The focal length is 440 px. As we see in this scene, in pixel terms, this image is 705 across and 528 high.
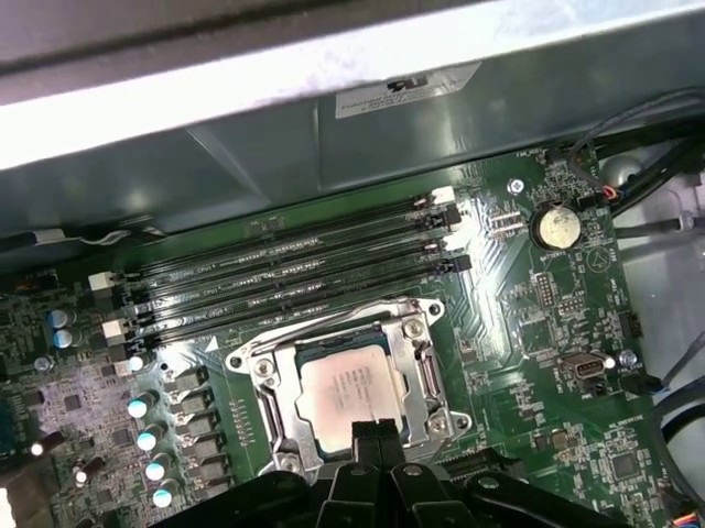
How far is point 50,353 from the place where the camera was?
0.633 feet

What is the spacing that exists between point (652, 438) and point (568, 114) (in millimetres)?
164

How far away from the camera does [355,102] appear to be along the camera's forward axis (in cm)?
9.3

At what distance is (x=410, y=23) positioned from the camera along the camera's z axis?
5.2cm

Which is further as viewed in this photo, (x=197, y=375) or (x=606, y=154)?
(x=606, y=154)

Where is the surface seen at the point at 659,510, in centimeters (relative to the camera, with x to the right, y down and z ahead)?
(15.4, 12.1, 21.5)

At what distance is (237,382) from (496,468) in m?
0.12

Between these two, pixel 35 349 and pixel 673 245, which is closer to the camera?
pixel 35 349

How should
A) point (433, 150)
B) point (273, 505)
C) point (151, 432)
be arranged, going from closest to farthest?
point (273, 505) < point (433, 150) < point (151, 432)

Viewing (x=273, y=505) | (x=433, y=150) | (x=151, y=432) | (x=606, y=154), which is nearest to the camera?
(x=273, y=505)

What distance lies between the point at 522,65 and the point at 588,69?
3.0 centimetres

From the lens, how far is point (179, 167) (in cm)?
11.2

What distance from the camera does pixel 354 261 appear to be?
0.20m

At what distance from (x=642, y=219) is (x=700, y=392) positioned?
0.09m

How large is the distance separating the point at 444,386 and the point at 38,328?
186mm

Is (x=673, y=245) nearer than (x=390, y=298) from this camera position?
No

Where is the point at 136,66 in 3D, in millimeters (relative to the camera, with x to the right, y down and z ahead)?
(-25, -23, 50)

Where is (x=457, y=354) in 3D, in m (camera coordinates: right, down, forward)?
(0.051, 0.041, 0.206)

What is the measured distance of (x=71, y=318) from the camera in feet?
0.62

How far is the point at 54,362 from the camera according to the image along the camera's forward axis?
0.19 meters

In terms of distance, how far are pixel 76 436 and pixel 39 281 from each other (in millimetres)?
71

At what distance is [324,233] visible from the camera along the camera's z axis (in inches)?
7.83

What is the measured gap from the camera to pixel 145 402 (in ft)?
0.62
